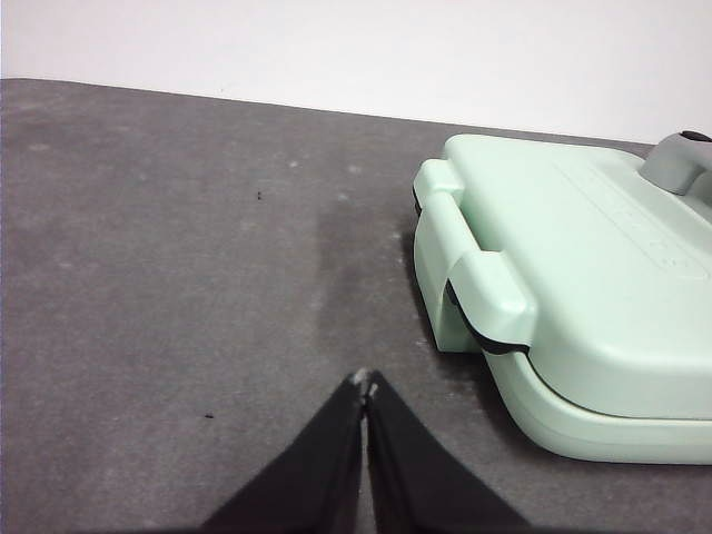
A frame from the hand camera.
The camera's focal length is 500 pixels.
the depth at the point at [297, 97]? No need to be exact.
Answer: 67 centimeters.
Please tell me whether the point at [56, 117] or the point at [468, 312] is farther from the camera.
Answer: The point at [56, 117].
Which of these two is further from the camera: the point at [191, 145], the point at [628, 48]?
Answer: The point at [628, 48].
